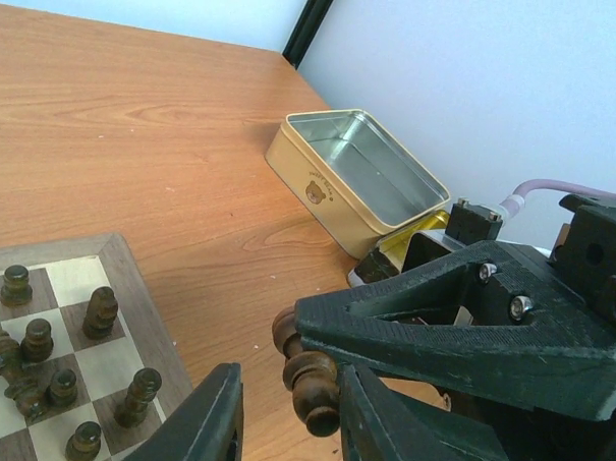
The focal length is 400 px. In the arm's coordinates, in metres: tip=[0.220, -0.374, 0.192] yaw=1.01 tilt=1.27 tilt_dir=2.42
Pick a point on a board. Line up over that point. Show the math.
Board: pixel (10, 452)
Going straight down, the gripper lands at: (281, 400)
Gap right in the image ≈ -0.068 m
Gap up in the image ≈ 0.020 m (measured parallel to the ground, though from here the point appears below the landing spot)
Image right, in the arm's axes = (cos(yaw), sin(yaw)) = (cos(1.01), sin(1.01)) = (0.532, 0.847)
Image up, in the arm's axes = (-sin(yaw), cos(yaw)) = (-0.847, 0.532)
Move = gap right × image right + gap up × image up = -0.068 × (0.532, 0.847) + 0.020 × (-0.847, 0.532) = (-0.053, -0.047) m
New position = tip + move = (0.220, -0.374) + (-0.053, -0.047) = (0.167, -0.421) m
Distance to move = √((-0.053)² + (-0.047)²) = 0.071 m
Lined up before moving (within 0.02 m)? 0.071 ≥ 0.02, so no
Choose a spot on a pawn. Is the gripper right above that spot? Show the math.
Pawn: pixel (130, 412)
Going straight down, the gripper lands at: (281, 400)
Gap right in the image ≈ -0.022 m
Gap up in the image ≈ 0.042 m (measured parallel to the ground, though from here the point appears below the landing spot)
Image right, in the arm's axes = (cos(yaw), sin(yaw)) = (cos(1.01), sin(1.01)) = (0.532, 0.847)
Image up, in the arm's axes = (-sin(yaw), cos(yaw)) = (-0.847, 0.532)
Move = gap right × image right + gap up × image up = -0.022 × (0.532, 0.847) + 0.042 × (-0.847, 0.532) = (-0.047, 0.004) m
New position = tip + move = (0.220, -0.374) + (-0.047, 0.004) = (0.173, -0.370) m
Distance to move = √((-0.047)² + 0.004²) = 0.047 m
Lined up (within 0.02 m)? 0.047 ≥ 0.02, so no
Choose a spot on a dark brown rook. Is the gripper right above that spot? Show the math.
Dark brown rook: pixel (103, 305)
Going straight down, the gripper lands at: (281, 400)
Gap right in the image ≈ -0.053 m
Gap up in the image ≈ 0.086 m
Image right, in the arm's axes = (cos(yaw), sin(yaw)) = (cos(1.01), sin(1.01)) = (0.532, 0.847)
Image up, in the arm's axes = (-sin(yaw), cos(yaw)) = (-0.847, 0.532)
Move = gap right × image right + gap up × image up = -0.053 × (0.532, 0.847) + 0.086 × (-0.847, 0.532) = (-0.101, 0.001) m
New position = tip + move = (0.220, -0.374) + (-0.101, 0.001) = (0.119, -0.373) m
Distance to move = √((-0.101)² + 0.001²) = 0.101 m
Lined up (within 0.02 m)? 0.101 ≥ 0.02, so no
